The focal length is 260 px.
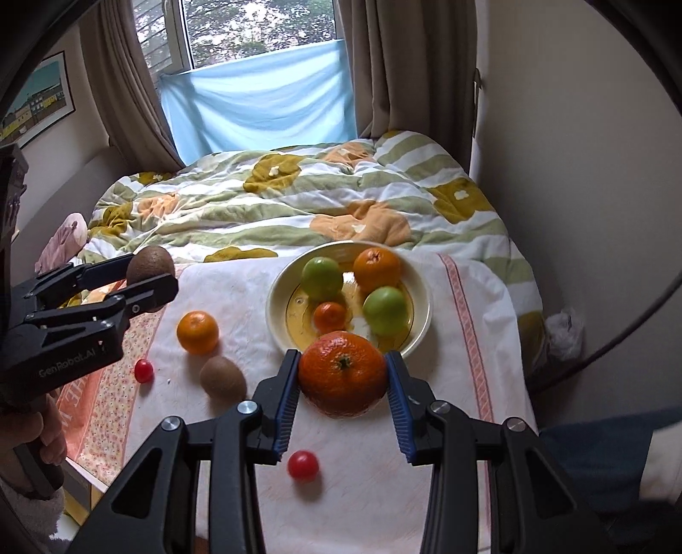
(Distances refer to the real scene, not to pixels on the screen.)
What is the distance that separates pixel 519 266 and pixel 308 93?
130.7 centimetres

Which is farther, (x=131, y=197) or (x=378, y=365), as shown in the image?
(x=131, y=197)

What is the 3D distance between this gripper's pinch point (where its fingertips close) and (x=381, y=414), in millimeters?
154

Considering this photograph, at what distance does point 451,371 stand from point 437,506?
254 mm

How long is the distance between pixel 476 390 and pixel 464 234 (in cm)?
50.4

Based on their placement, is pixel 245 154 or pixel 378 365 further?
pixel 245 154

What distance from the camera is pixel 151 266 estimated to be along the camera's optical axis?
140 millimetres

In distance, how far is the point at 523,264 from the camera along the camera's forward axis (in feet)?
1.754

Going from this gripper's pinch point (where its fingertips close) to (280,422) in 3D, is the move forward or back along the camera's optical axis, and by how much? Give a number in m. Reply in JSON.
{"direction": "back", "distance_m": 0.060}

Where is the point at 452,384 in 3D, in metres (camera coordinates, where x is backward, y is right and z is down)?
(-0.258, 0.123, 0.102)

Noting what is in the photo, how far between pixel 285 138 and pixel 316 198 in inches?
31.56

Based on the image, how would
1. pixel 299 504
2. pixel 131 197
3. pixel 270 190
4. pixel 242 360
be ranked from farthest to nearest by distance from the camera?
pixel 131 197 > pixel 270 190 > pixel 242 360 > pixel 299 504

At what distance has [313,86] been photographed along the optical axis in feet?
3.516

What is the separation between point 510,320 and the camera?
267 mm

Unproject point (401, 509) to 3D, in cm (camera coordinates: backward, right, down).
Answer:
(-18.0, 5.7, 20.7)

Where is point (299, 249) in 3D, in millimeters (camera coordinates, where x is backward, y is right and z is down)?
(-676, -111, -111)

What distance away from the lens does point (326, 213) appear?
30.80 inches

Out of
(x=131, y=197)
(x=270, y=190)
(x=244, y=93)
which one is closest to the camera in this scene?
(x=270, y=190)

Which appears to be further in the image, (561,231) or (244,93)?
(244,93)

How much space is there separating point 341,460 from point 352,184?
0.775m

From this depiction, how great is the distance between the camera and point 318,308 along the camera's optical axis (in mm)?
295

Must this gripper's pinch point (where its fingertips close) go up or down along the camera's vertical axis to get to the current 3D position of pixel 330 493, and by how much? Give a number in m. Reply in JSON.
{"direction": "down", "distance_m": 0.158}

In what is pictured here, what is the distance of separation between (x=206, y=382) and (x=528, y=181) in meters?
1.077

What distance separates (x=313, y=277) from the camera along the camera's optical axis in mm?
311

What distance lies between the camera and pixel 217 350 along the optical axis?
0.308m

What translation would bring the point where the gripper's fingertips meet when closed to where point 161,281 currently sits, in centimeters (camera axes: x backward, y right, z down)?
(-0.1, -10.9, -4.2)

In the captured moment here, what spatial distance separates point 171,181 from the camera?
1.094 m
